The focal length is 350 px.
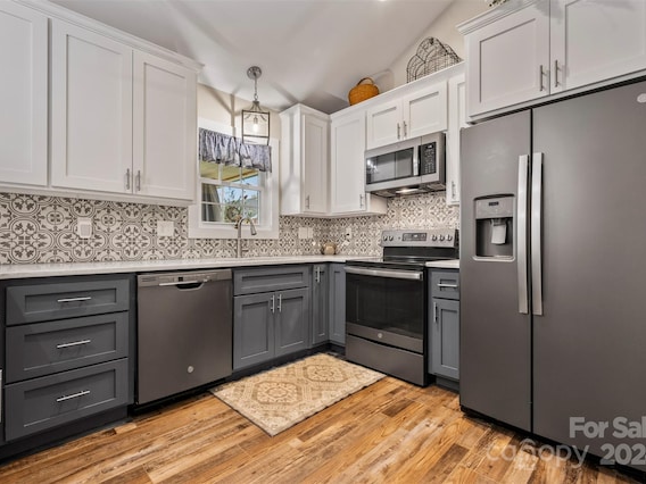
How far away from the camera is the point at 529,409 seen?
6.11ft

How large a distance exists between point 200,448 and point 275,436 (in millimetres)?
387

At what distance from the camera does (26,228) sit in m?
2.21

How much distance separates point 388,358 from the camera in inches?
109

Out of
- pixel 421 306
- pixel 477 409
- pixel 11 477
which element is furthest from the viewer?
pixel 421 306

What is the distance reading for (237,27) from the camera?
2.78 meters

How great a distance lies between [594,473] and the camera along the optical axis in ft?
5.32

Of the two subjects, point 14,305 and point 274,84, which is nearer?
point 14,305

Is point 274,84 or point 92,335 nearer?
point 92,335

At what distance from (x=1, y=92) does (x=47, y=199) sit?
2.17ft

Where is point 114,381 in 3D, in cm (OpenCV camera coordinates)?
(-118, 79, 200)

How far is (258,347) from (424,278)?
136cm

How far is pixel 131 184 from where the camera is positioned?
2337mm

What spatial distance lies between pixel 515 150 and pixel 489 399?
1397mm

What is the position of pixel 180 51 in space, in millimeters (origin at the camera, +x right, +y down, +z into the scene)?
(-1133, -1516, 2807)

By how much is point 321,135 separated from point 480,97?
1.87 meters

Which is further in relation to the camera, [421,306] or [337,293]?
[337,293]

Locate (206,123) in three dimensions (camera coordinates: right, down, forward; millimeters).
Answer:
(-1035, -1058, 3139)

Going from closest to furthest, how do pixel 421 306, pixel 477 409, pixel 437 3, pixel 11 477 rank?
pixel 11 477
pixel 477 409
pixel 421 306
pixel 437 3

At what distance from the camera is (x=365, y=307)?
2937 mm

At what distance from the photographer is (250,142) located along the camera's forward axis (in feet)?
11.3

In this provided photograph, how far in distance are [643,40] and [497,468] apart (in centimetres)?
207

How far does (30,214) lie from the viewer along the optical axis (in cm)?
223
